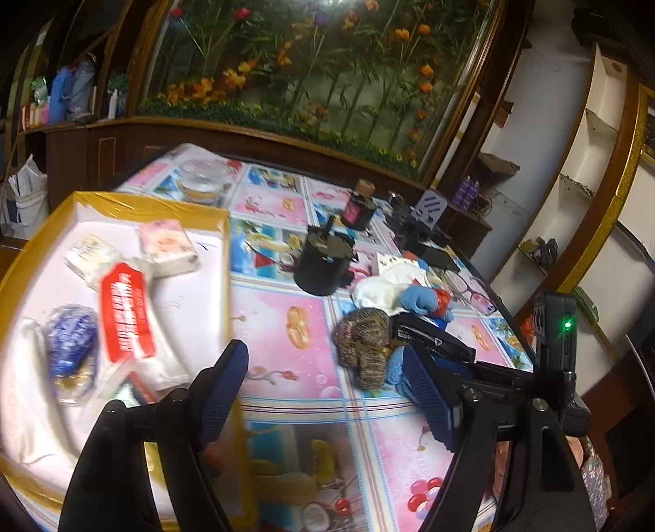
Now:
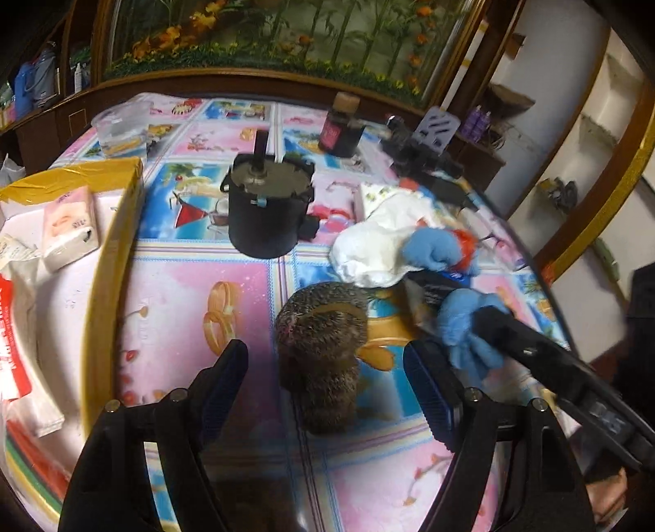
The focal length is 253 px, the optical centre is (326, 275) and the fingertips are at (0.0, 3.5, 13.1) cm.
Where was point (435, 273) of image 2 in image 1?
[416, 316]
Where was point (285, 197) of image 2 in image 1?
[342, 258]
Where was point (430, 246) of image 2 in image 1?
[417, 297]
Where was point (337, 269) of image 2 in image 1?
[355, 303]
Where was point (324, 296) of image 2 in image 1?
[366, 313]
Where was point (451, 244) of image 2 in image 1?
[431, 297]
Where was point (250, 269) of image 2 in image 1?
[311, 301]
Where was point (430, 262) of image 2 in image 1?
[415, 308]
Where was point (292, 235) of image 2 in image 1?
[337, 283]
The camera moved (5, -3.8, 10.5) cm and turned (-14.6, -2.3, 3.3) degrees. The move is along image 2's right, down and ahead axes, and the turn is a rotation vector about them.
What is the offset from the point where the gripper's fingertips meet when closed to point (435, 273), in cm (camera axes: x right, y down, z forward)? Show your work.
Match in image 1: (416, 316)
Lens distortion: too large to triangulate
Depth ≈ 17.4 cm
Right of the camera ≈ 8.1 cm
Down from the camera ≈ -0.1 cm
From the fingertips = (right, down, depth) - fingertips = (8.1, -0.1, 17.4) - (0.0, 3.5, 13.1) = (8.1, -3.6, 4.3) cm
Would closing now pinch that exact spot? no
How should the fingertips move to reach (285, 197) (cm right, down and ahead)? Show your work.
Match in image 1: (342, 258)
Lens distortion: small
Corrected for the turn = (342, 258) rotated by (14.6, 2.3, -3.3) degrees = (350, 189)
Parallax in x = 350 - 285 = 65 px
Pixels from centre = 350 - 326 = 24 px
Depth = (focal length * move right - pixels from centre * move ahead) / parallax = (253 * 5 - 24 * 10.5) / 65 = (1265 - 252) / 65 = 1013 / 65 = 15.6 cm
Right of the camera ≈ -2.6 cm
Down from the camera ≈ -5.0 cm
From the fingertips = (right, down, depth) - fingertips = (-2.6, -5.0, 15.6) - (0.0, 3.5, 13.1) = (-2.6, -8.5, 2.5) cm
Would closing now pinch that exact spot? no
